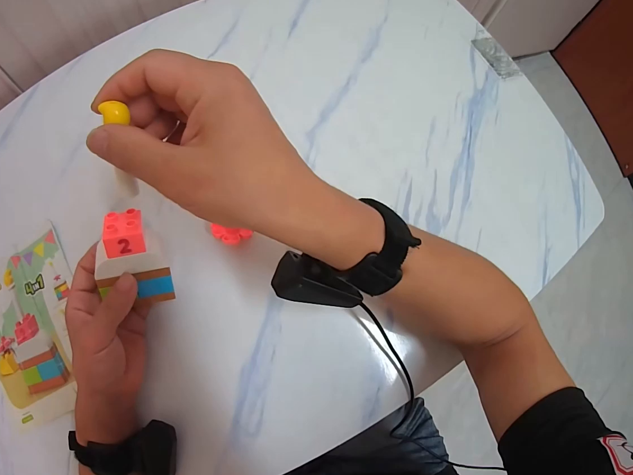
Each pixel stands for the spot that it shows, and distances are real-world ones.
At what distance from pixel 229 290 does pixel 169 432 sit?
150 millimetres

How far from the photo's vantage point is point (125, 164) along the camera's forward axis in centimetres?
15.2

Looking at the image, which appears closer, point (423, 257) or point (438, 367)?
point (423, 257)

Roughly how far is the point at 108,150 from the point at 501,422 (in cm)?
31.6

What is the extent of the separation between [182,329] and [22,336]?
20.3 cm

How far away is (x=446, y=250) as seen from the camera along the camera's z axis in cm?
24.1

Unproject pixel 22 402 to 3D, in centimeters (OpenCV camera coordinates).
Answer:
(-33.6, 19.0, 25.4)

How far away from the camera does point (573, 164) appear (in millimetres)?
428

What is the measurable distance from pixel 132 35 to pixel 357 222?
430 mm

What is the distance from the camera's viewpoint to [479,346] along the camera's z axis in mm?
260

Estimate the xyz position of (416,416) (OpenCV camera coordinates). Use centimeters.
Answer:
(14.7, 25.3, 43.4)

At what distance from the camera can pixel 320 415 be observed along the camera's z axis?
1.005 feet

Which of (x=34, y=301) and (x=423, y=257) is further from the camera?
(x=34, y=301)

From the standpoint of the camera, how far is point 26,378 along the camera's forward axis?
0.859ft

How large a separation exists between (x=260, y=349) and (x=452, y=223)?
0.248 meters

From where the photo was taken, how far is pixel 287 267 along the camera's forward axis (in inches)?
9.73

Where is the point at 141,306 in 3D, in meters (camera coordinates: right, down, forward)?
(-0.165, 0.065, 0.295)

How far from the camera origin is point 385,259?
0.208 m

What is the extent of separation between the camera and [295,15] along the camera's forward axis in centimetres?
41.7

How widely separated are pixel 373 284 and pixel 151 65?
181 mm
